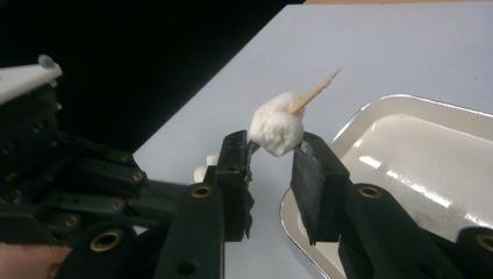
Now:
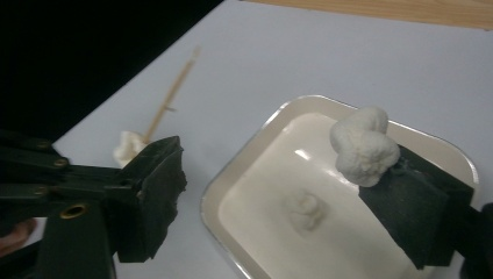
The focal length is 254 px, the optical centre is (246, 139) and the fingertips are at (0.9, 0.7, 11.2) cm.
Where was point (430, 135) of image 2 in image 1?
out of view
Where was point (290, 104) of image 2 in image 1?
[370, 105]
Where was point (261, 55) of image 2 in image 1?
[329, 57]
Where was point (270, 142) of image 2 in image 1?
[347, 149]
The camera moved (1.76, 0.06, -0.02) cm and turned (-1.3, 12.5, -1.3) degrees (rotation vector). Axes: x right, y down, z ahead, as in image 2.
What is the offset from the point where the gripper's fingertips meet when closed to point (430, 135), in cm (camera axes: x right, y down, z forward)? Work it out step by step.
Same point in image 1: out of view, so can't triangulate
Estimated depth: about 17.2 cm
Right of the camera: about 12.7 cm
Down from the camera: about -0.3 cm
From the fingertips = (right, down, depth) - fingertips = (12.7, -0.3, 17.2) - (0.9, 0.7, 11.2) = (11.8, -1.0, 6.0) cm
Between the fingers? no
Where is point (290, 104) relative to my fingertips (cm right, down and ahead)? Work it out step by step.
Same point in image 1: (370, 105)
Lens distortion: small
Corrected for the turn = (370, 105) rotated by (1.3, -12.5, 1.3) degrees = (308, 104)
Parallax in x = 308 - 290 = 18 px
Pixels from centre = 308 - 246 = 62 px
Depth = (focal length * move right - pixels from centre * move ahead) / parallax = (254 * 1.76 - 62 * (-0.02)) / 18 = (447.04 - (-1.24)) / 18 = 448.28 / 18 = 24.9 cm
Right of the camera = (x - centre x) * depth / focal length = (290 - 246) * 24.9 / 254 = 4.3 cm
Down from the camera = (y - centre y) * depth / focal length = (104 - 139) * 24.9 / 254 = -3.4 cm
From the fingertips = (right, down, depth) - fingertips = (4.3, -3.4, 24.9) - (0.9, 0.7, 11.2) = (3.4, -4.1, 13.7) cm
Between the fingers? no
